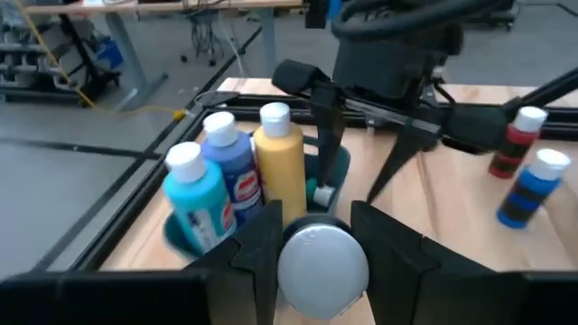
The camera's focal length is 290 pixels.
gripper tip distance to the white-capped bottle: 1.1 inches.
